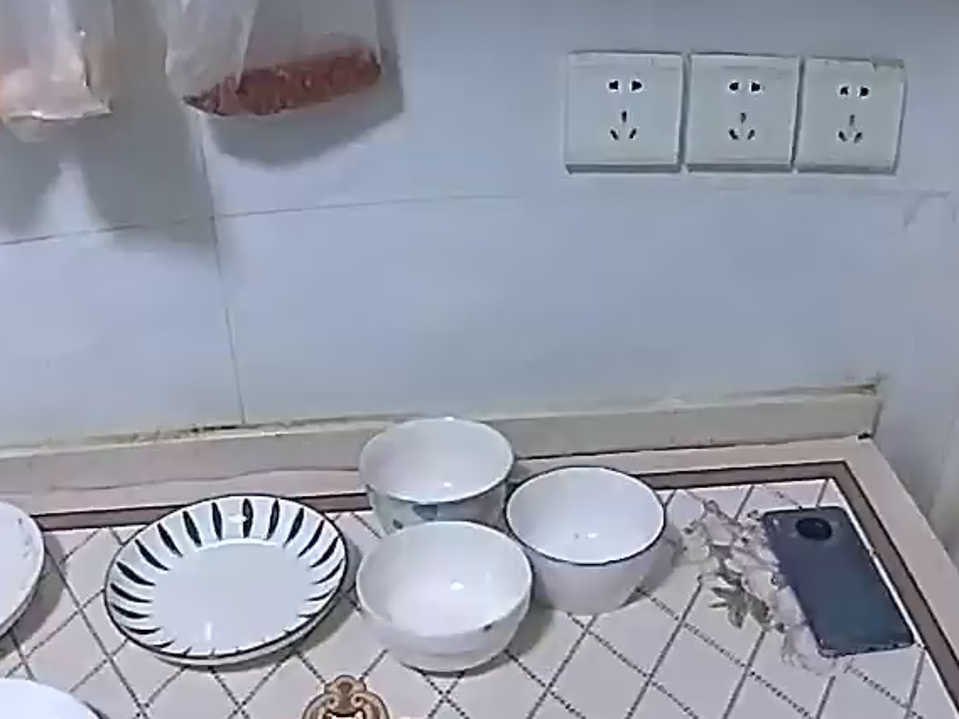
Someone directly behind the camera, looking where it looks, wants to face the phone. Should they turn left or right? right
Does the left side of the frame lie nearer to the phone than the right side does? no
